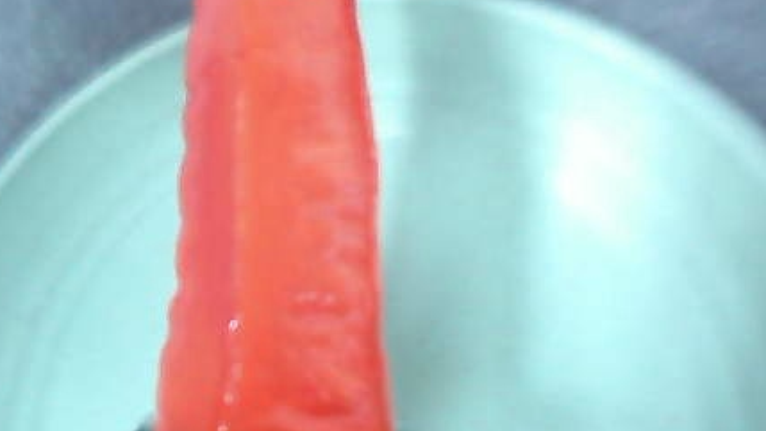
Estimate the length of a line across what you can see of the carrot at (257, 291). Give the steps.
Physical size: about 2.8 cm
Edges: (175, 291), (379, 291)
Apparent size = 379 - 175 = 204 px
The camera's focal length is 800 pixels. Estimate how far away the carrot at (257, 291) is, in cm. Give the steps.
Depth = focal length * physical size / apparent size = 800 * 2.8 / 204 = 11.0 cm
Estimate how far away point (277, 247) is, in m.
0.105
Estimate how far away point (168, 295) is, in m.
0.204
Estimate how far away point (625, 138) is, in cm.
18.5
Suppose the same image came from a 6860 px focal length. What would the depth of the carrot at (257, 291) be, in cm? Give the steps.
Depth = focal length * physical size / apparent size = 6860 * 2.8 / 204 = 94.2 cm
